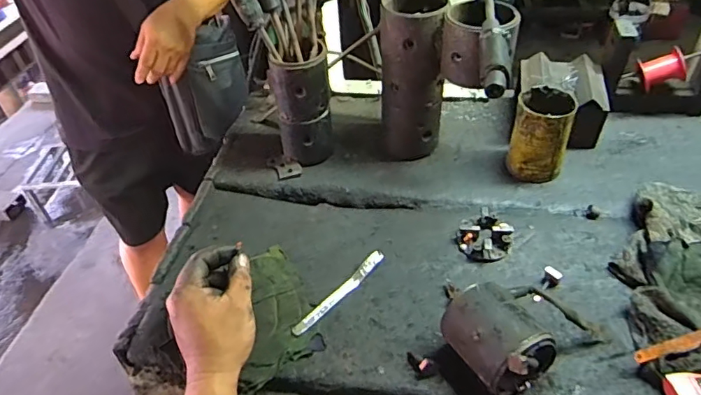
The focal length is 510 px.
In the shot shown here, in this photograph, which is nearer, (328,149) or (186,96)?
(328,149)

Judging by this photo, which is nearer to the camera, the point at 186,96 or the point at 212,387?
the point at 212,387

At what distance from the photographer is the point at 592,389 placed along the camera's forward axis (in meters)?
0.514

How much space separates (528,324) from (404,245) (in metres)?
0.218

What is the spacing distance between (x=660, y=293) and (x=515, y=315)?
0.182 metres

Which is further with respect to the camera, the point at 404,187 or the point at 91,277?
the point at 91,277

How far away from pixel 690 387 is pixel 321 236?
17.11 inches

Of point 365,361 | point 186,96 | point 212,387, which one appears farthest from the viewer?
point 186,96

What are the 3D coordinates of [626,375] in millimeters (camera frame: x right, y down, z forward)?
(283, 183, 525)

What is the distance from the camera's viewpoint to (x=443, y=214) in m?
0.701

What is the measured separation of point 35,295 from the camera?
2.015 meters

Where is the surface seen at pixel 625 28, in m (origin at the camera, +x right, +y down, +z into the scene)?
(0.407, -0.250, 0.747)

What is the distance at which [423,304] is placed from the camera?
0.609 m

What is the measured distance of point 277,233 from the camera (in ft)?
2.287

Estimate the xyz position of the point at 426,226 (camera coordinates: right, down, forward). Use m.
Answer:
(0.103, 0.040, 0.689)

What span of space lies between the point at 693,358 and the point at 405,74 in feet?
1.501

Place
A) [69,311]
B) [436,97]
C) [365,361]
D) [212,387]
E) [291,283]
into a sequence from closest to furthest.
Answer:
[212,387], [365,361], [291,283], [436,97], [69,311]

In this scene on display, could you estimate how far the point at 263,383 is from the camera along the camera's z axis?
0.546 m

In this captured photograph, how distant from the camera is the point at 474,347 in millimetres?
493

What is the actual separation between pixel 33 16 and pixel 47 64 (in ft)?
0.296

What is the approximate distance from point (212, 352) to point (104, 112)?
709 millimetres

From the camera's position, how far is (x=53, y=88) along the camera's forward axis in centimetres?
99.2

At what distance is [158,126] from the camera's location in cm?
108.8
